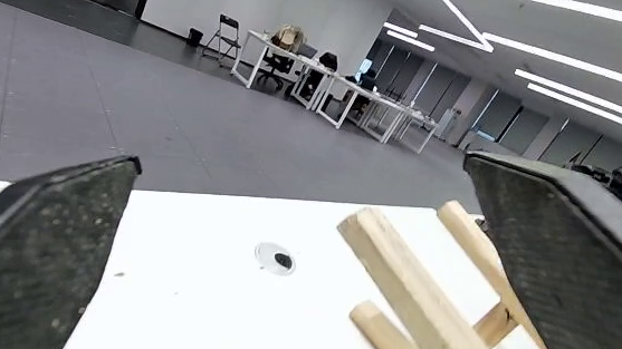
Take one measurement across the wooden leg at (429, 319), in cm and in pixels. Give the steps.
Physical span ≈ 2.4 cm
Endpoints: (411, 334), (451, 303)
Span in the image = √((451 - 411)² + (334 - 303)²) = 51 px
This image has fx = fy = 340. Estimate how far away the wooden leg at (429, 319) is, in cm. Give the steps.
Depth = focal length × physical span / span in the image = 340 × 2.4 / 51 = 16.0 cm
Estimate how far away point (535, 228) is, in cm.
6.8
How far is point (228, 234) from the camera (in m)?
0.446
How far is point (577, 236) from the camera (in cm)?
5.7
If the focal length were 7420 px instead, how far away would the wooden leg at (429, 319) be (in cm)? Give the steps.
Depth = focal length × physical span / span in the image = 7420 × 2.4 / 51 = 349.2 cm
